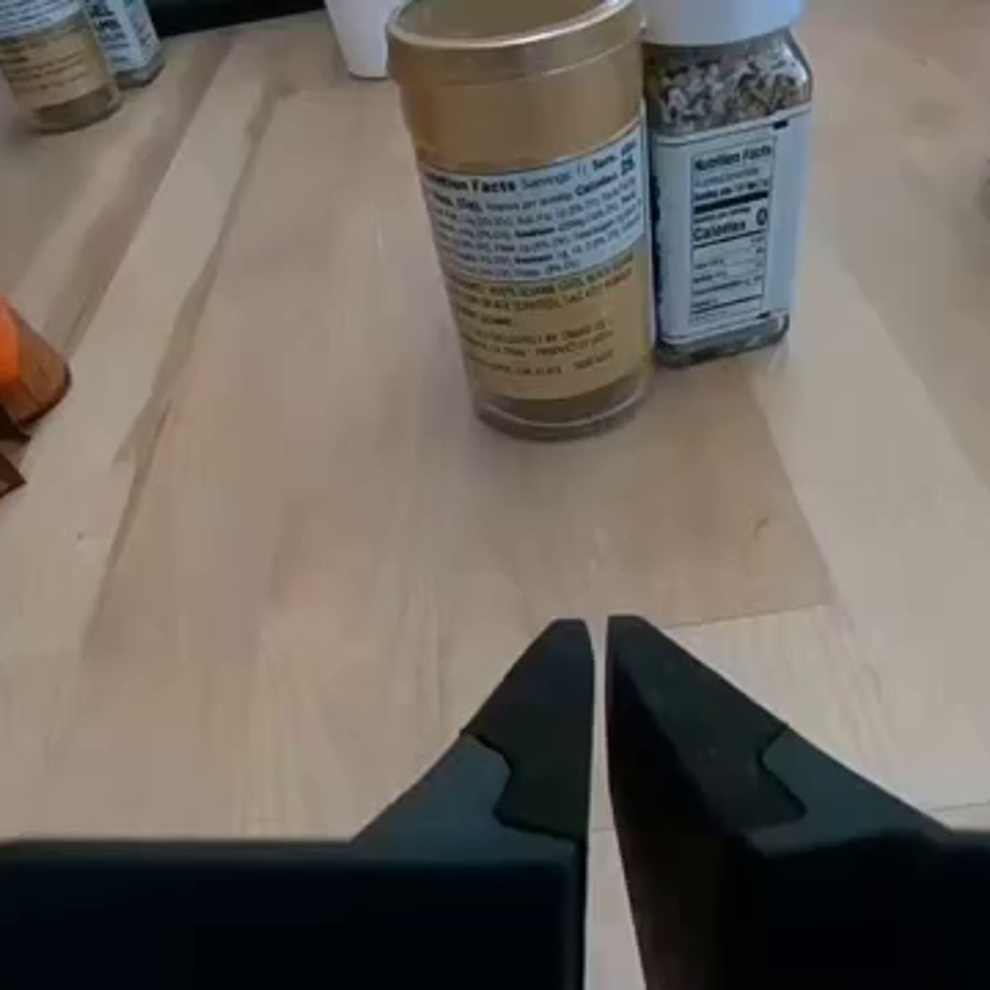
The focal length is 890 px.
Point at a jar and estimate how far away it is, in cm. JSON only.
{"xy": [518, 72], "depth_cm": 18.8}
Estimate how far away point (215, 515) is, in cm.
25.9
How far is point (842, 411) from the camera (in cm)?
25.2
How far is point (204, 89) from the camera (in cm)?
53.0
